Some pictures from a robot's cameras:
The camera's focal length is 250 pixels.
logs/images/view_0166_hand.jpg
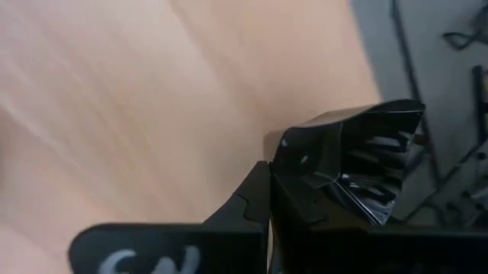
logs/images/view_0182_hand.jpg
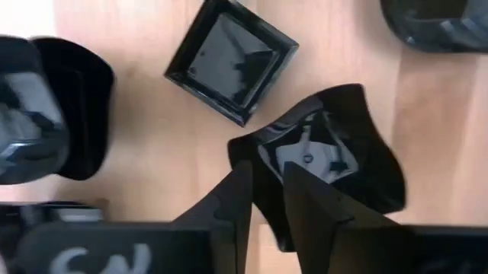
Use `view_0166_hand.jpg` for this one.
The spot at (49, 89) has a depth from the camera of 11 cm.
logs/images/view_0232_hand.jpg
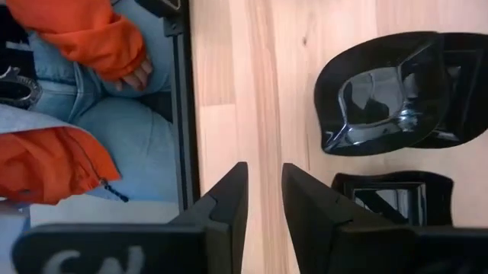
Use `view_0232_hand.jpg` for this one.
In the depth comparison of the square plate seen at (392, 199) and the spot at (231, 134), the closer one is the square plate seen at (392, 199).
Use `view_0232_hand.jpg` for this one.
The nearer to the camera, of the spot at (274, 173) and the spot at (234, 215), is the spot at (234, 215).
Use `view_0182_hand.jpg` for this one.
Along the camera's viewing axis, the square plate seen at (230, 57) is 17 cm out.
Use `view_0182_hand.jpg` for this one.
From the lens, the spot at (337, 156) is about 14 cm away.
